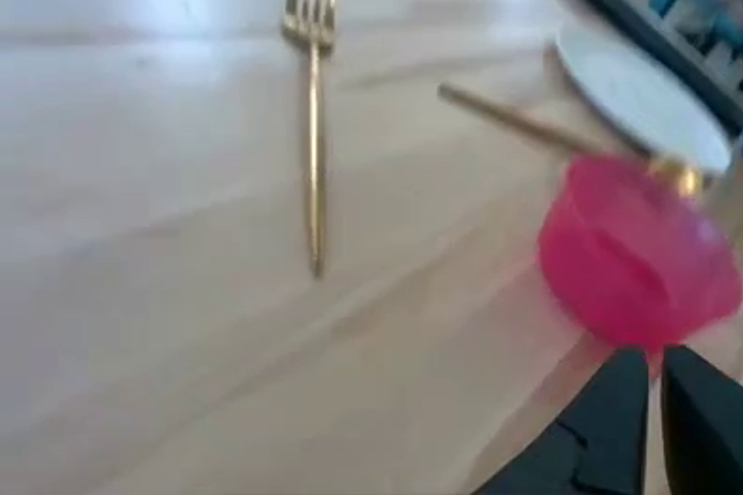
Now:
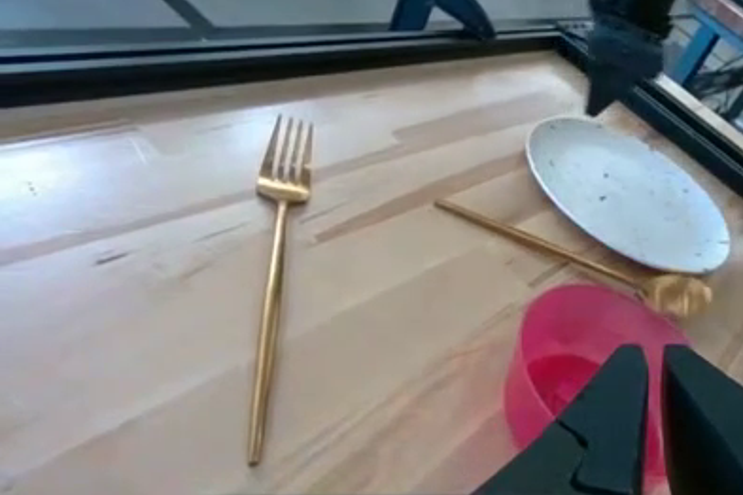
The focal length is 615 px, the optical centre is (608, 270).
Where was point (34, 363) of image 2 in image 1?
[91, 145]
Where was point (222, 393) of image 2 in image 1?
[278, 205]
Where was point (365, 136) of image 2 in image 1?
[381, 3]
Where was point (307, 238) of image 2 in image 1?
[338, 83]
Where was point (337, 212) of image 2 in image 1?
[359, 67]
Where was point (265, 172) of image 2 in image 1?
[291, 12]
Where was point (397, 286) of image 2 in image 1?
[429, 142]
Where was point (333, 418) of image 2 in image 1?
[386, 245]
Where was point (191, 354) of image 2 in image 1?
[244, 165]
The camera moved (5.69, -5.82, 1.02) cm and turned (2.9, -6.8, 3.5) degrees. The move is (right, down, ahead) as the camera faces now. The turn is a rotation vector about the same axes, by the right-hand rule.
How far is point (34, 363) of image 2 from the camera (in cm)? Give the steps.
Same point in image 1: (91, 145)
Lens distortion: too large to triangulate
Depth: about 23.0 cm
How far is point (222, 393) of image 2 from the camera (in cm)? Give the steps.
Same point in image 1: (278, 205)
Lens distortion: small
Without the rotation = (278, 205) rotated by (-2.9, 6.8, -3.5) degrees = (365, 256)
Disparity in x = 365 - 222 = 143 px
Pixels from centre = 365 - 608 = -243 px
Depth = (focal length * move right - pixels from centre * move ahead) / disparity = (615 * 5.69 - (-243) * 1.02) / 143 = (3499.35 - (-247.86)) / 143 = 3747.21 / 143 = 26.2 cm
